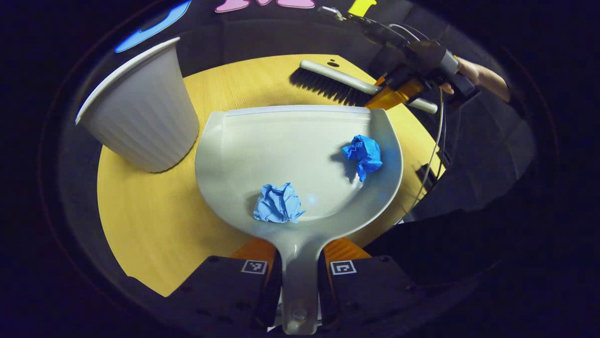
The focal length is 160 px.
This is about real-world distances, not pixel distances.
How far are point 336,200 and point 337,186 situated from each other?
0.052ft

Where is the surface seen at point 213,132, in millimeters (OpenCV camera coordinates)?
(-93, -45, 150)

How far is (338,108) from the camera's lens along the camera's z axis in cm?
16.2

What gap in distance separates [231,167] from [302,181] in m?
0.075

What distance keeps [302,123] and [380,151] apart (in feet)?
0.295

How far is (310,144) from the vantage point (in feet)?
0.527

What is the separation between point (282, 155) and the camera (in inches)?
6.22

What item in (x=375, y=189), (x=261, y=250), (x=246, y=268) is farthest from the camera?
(x=375, y=189)

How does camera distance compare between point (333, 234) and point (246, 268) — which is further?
point (333, 234)

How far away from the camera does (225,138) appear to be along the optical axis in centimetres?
16.0

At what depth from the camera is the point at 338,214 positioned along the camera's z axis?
13.8 centimetres

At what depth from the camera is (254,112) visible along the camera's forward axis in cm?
16.0

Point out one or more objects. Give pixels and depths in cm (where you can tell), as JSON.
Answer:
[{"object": "ribbed white bin", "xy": [140, 113]}, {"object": "pale grey plastic dustpan", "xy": [299, 138], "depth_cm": 16.2}]

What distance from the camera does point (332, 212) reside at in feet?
0.467

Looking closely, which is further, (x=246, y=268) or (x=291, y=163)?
(x=291, y=163)

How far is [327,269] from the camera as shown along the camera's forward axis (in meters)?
0.070

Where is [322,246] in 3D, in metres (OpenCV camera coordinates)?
(0.016, 0.062, 0.099)

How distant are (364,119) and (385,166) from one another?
67mm
